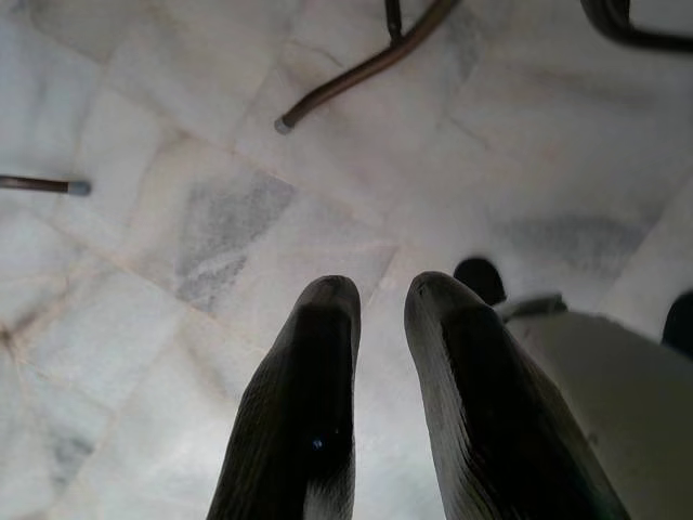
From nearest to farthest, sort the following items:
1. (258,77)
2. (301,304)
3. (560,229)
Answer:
(301,304) → (560,229) → (258,77)

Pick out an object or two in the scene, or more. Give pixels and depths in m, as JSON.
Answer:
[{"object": "pale marble floor", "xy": [164, 217], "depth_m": 0.755}]

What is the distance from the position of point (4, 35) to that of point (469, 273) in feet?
3.312

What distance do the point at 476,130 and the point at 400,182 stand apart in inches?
5.38

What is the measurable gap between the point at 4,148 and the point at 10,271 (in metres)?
0.243

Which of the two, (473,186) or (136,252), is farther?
(136,252)

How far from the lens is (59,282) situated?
798 millimetres

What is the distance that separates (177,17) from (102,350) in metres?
0.619

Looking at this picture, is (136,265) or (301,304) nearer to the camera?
(301,304)

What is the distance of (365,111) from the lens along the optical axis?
0.688 m

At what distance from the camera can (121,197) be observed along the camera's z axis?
2.555ft

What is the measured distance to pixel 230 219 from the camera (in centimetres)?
72.9

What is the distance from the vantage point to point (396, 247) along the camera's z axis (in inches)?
26.50

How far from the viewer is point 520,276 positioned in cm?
63.8

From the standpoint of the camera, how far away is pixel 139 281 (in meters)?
0.761

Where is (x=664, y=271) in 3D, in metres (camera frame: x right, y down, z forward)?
(0.433, 0.015, 0.606)

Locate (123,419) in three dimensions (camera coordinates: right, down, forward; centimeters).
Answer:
(-39.5, 27.7, 76.1)

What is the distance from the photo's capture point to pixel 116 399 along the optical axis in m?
0.764
